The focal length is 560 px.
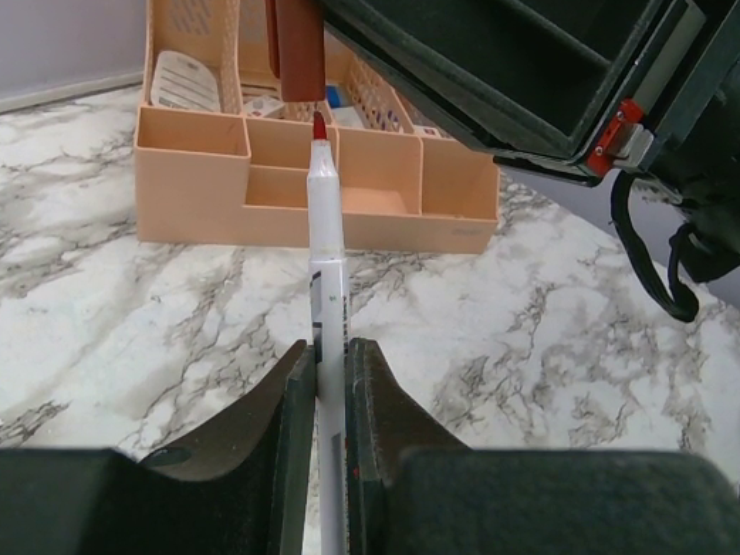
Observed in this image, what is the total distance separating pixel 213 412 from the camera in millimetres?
356

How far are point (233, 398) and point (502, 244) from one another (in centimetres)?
33.4

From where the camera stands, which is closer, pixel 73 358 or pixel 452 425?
pixel 73 358

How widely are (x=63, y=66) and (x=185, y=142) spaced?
0.253m

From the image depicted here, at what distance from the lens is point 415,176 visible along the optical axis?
1.706ft

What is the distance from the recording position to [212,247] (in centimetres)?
46.8

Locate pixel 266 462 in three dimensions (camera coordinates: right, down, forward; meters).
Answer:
(-0.014, 0.024, 0.073)

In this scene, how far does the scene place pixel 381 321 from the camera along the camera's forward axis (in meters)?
0.456

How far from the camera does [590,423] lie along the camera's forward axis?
43.2cm

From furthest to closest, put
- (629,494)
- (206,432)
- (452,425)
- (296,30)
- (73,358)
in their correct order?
(452,425), (73,358), (296,30), (206,432), (629,494)

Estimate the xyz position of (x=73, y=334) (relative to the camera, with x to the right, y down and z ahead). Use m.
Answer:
(-0.202, 0.039, 0.371)

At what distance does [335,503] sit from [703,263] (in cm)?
18.8

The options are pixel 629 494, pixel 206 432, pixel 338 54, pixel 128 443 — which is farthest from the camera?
pixel 338 54

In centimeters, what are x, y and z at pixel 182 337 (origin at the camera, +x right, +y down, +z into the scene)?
(-13.4, 4.2, 39.3)

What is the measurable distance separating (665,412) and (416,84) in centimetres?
42.1

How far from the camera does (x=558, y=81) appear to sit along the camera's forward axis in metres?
0.143

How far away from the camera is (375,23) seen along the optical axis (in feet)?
0.425

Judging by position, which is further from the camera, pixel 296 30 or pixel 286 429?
pixel 296 30

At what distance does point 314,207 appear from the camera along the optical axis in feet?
0.450

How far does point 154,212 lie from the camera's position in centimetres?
43.6

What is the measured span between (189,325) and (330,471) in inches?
11.26

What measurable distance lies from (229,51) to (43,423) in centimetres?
41.3

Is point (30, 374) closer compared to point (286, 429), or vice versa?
point (286, 429)
